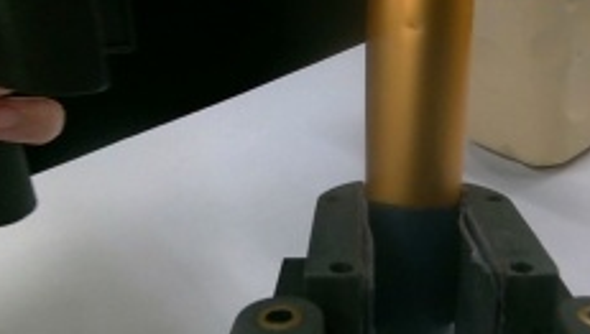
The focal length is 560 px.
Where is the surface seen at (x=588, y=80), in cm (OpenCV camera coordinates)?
(15.6, -4.6, 28.0)

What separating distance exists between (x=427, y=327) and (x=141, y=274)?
0.268 metres

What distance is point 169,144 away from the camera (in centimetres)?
47.3

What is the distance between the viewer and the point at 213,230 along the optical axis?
1.125 feet

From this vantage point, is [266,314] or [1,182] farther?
[1,182]

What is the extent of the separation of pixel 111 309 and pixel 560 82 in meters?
0.264

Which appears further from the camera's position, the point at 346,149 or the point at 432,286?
the point at 346,149

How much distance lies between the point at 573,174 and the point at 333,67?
282 mm

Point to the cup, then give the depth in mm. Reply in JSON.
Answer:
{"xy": [550, 44], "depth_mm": 264}

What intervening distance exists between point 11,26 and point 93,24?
1.2 cm

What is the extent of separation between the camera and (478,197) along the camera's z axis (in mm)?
85

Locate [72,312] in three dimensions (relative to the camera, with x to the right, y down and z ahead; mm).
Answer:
(-119, 79, 311)

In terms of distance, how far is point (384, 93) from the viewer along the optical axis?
79mm

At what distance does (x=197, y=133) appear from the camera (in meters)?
0.476

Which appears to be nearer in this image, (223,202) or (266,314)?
(266,314)

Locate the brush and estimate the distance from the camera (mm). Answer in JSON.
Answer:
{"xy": [420, 82], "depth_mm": 77}

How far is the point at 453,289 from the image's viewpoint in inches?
3.20

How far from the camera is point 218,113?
1.659 ft

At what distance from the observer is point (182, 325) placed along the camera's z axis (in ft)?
0.910
